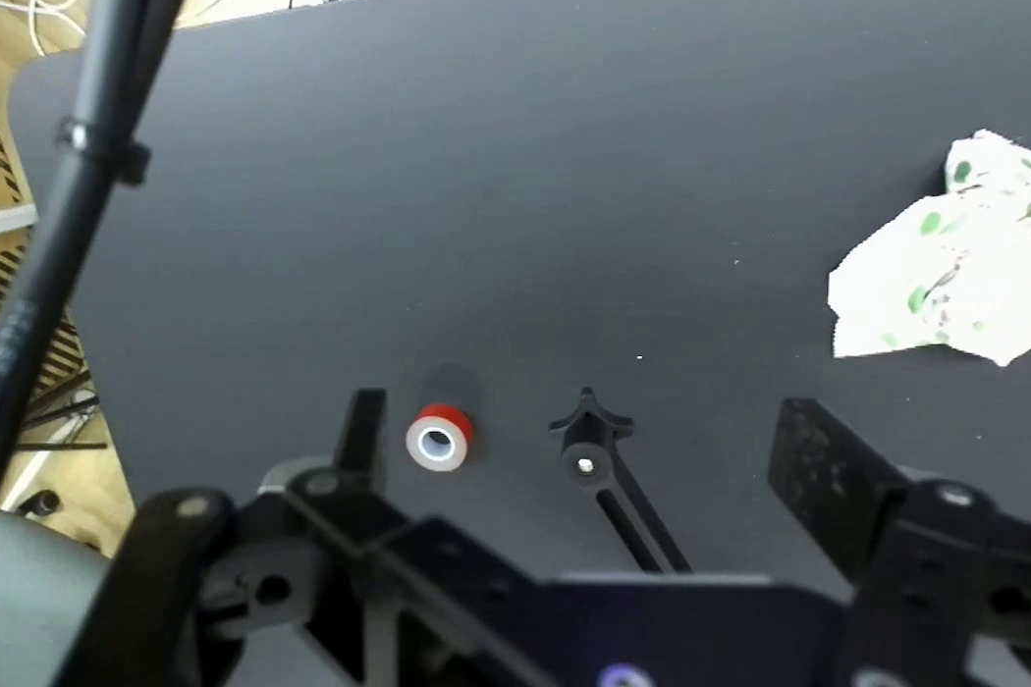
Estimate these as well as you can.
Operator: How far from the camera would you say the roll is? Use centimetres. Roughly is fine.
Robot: 62 centimeters
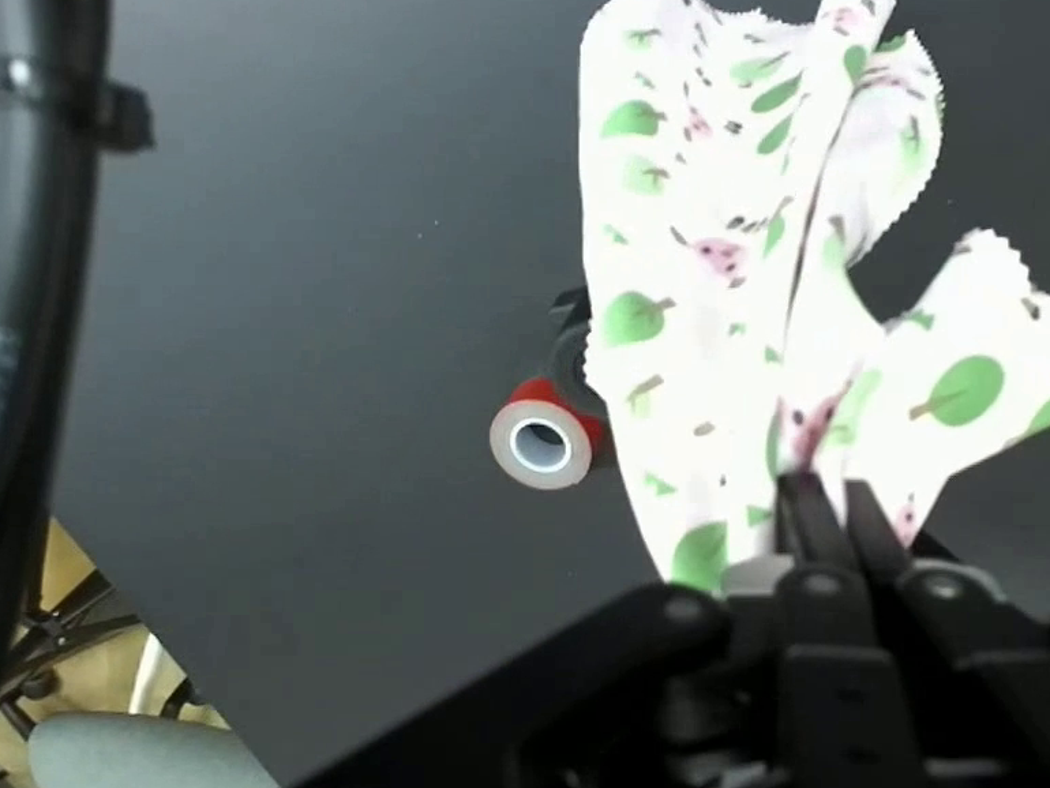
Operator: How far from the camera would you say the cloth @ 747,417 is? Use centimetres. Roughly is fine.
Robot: 17 centimeters
